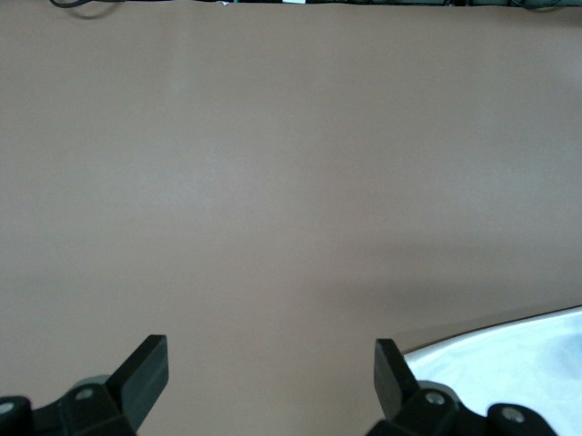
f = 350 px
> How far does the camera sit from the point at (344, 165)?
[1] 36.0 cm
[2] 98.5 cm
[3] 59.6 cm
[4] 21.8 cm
[3]
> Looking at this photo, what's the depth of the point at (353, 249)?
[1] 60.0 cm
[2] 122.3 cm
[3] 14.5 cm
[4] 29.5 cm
[1]
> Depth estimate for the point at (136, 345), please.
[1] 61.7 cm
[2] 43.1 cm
[1]
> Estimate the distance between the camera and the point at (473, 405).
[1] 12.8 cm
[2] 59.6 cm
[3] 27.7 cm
[2]
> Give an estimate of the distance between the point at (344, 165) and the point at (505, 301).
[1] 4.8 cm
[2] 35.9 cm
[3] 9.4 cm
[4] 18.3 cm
[2]
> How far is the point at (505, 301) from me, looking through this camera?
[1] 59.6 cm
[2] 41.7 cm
[1]
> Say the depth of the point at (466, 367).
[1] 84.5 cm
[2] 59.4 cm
[2]
